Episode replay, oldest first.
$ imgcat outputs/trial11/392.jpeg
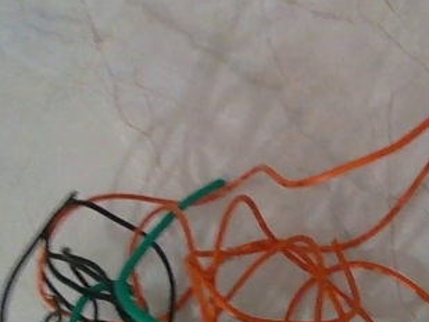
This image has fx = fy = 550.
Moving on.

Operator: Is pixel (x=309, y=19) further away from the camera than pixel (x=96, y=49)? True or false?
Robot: False
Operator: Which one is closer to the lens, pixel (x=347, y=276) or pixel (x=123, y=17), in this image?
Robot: pixel (x=347, y=276)
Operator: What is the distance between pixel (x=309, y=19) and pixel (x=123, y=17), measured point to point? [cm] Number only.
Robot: 6.6
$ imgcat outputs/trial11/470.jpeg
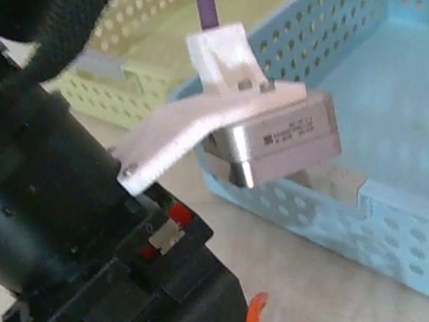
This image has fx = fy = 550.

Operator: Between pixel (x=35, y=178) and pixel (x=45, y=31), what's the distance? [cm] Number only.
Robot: 4.6
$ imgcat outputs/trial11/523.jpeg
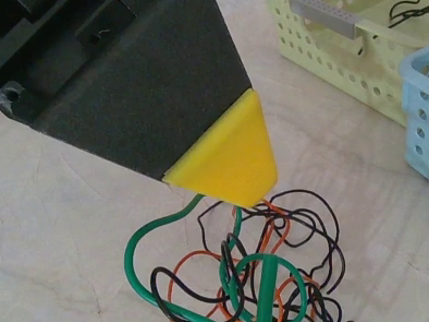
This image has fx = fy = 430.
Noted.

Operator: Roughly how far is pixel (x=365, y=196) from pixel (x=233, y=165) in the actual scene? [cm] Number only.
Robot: 20.1
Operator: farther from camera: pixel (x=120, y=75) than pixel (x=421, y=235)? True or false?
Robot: False
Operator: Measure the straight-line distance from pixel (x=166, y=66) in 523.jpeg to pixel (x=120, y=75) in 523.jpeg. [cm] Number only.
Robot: 1.2
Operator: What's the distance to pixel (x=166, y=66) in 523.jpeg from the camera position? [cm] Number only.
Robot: 11.2
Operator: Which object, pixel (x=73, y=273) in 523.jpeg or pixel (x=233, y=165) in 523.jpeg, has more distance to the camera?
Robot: pixel (x=73, y=273) in 523.jpeg
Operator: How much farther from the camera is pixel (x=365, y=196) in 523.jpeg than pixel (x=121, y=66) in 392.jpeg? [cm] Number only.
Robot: 10.1
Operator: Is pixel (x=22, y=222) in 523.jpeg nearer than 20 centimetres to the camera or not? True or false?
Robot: False
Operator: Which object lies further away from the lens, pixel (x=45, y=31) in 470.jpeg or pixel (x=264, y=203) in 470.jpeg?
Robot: pixel (x=264, y=203) in 470.jpeg
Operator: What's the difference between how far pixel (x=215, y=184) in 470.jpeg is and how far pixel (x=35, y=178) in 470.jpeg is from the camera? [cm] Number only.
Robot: 21.6
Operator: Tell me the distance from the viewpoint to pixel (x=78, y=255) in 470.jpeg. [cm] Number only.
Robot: 16.6
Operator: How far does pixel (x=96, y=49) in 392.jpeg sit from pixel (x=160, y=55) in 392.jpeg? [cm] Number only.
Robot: 2.5
